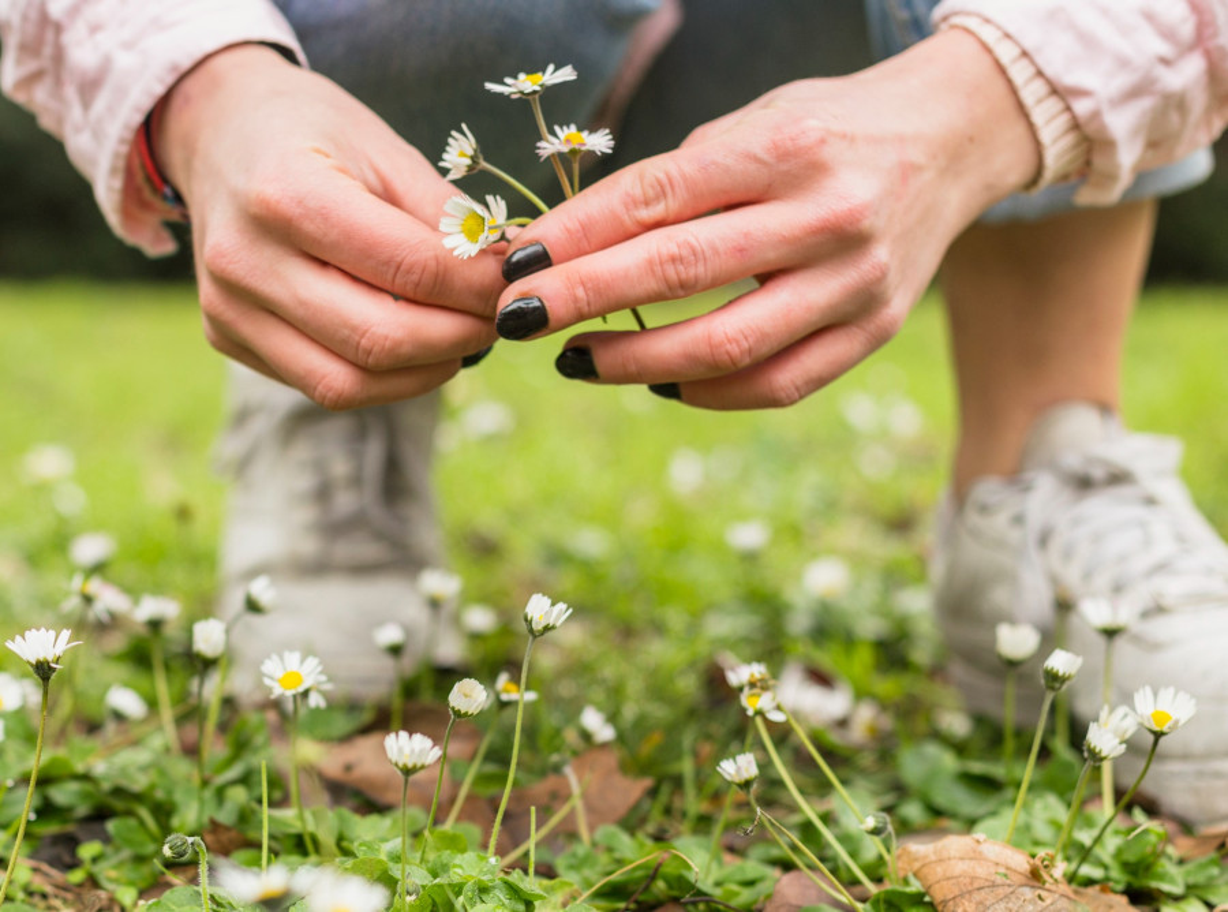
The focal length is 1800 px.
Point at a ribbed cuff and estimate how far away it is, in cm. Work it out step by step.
Location: (1034, 103)
Edges: (966, 12), (1078, 175)
Apparent span = √((1078 - 966)² + (175 - 12)²) = 198 px
Actual span ≈ 6.1 cm
Depth = focal length × actual span / apparent span = 1800 × 6.1 / 198 = 55.5 cm
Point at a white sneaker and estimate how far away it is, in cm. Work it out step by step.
Location: (330, 533)
Edges: (303, 396), (355, 696)
Apparent span = √((355 - 303)² + (696 - 396)²) = 304 px
Actual span ≈ 12.6 cm
Depth = focal length × actual span / apparent span = 1800 × 12.6 / 304 = 74.6 cm
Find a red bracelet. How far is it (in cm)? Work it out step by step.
Location: (156, 171)
Edges: (141, 124), (180, 220)
Apparent span = √((180 - 141)² + (220 - 124)²) = 104 px
Actual span ≈ 3.4 cm
Depth = focal length × actual span / apparent span = 1800 × 3.4 / 104 = 58.8 cm
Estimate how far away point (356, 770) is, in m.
0.586
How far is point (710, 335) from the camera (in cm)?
50.4
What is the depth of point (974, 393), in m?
0.746
